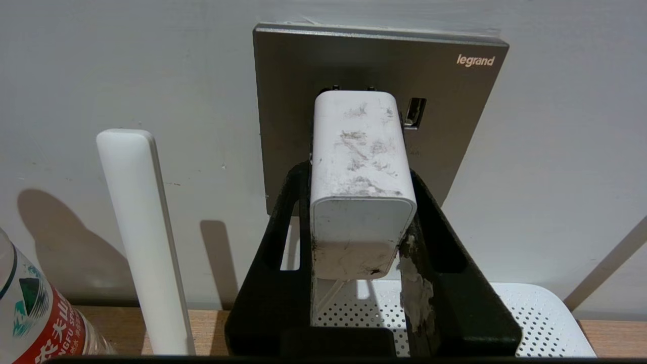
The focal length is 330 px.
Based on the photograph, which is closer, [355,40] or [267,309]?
[267,309]

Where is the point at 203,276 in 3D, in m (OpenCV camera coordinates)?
(-0.079, 0.058, 0.210)

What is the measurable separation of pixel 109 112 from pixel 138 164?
0.07 meters

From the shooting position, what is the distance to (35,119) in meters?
0.14

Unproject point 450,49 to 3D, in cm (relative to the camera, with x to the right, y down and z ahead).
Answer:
(4.1, -4.5, 10.8)

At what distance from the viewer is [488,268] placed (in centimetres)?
20.8

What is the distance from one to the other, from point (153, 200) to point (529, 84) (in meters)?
0.14

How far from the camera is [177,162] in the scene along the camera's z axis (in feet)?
0.49

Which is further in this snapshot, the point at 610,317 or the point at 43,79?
the point at 610,317

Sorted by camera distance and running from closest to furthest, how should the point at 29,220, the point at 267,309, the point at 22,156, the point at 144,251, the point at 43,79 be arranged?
the point at 267,309 < the point at 144,251 < the point at 43,79 < the point at 22,156 < the point at 29,220

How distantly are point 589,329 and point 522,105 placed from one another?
0.696ft

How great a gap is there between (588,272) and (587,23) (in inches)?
6.66

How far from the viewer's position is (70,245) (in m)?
0.19

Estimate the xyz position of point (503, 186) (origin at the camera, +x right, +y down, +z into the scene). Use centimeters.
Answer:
(8.7, 0.0, 16.1)

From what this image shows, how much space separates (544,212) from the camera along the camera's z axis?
0.17 meters

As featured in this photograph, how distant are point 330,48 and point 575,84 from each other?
9.8cm

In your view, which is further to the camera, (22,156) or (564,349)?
(564,349)

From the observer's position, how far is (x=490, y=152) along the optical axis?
14.8cm

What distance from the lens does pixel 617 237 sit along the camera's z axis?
18.8cm

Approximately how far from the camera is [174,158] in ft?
0.49

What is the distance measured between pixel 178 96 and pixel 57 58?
0.143ft

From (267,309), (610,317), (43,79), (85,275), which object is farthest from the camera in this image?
(610,317)

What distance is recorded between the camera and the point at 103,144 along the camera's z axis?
8.3 centimetres
